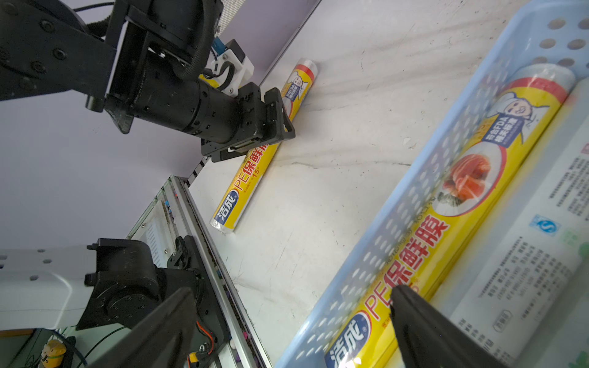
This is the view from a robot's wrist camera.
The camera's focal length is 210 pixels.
The camera is separated from the yellow-labelled plastic wrap roll near 426,252 by 16 cm.
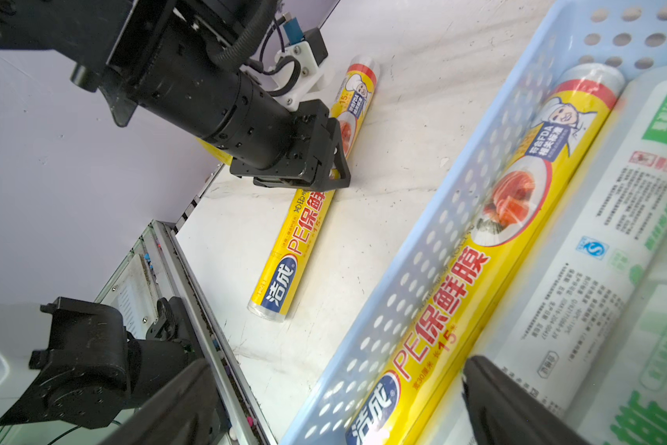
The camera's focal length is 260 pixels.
The camera is separated from the light blue basket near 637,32 by 16 cm.
